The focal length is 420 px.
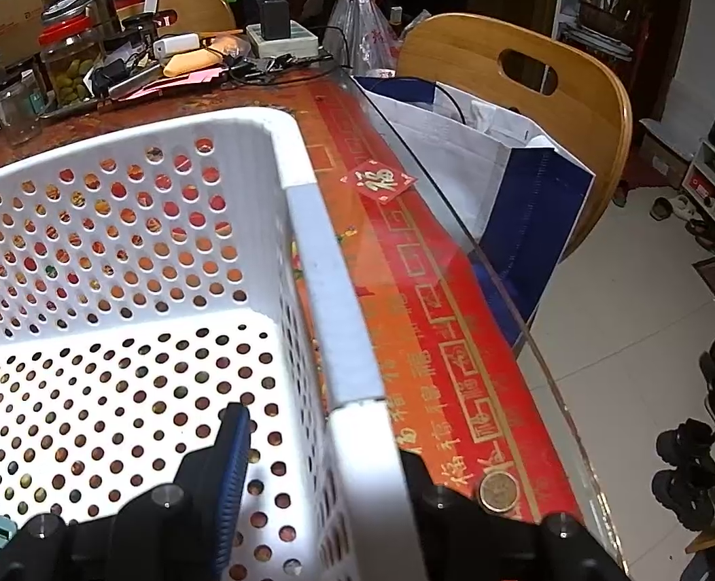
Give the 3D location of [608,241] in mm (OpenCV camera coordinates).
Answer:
(1110, -221, 1583)

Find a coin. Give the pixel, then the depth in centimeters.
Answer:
(498, 489), 18.2 centimeters

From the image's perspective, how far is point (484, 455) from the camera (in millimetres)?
197

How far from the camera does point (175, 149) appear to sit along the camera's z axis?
16.4cm

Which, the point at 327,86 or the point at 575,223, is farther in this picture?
the point at 327,86

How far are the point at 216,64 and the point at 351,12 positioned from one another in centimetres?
33.9

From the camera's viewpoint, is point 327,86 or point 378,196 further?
point 327,86

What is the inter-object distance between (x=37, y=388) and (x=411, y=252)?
26.5 cm

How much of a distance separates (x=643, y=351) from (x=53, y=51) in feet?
5.71

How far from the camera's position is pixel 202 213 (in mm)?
191

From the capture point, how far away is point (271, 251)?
206 mm

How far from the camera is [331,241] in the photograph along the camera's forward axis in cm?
10.4

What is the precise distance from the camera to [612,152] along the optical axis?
385 mm

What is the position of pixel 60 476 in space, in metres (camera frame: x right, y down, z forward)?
(-0.150, 0.096, 0.158)

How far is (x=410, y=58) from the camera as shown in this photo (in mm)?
603

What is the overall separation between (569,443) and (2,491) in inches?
12.46

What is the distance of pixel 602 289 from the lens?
137.8cm

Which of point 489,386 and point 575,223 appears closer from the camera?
point 489,386

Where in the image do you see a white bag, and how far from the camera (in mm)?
(495, 167), 454 mm
